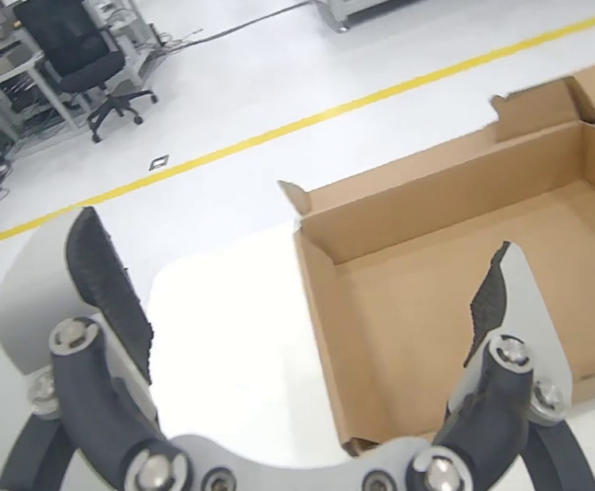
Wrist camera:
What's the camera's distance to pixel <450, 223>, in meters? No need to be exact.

0.42 m.

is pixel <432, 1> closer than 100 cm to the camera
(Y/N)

N.

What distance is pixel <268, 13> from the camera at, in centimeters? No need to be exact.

358 cm.

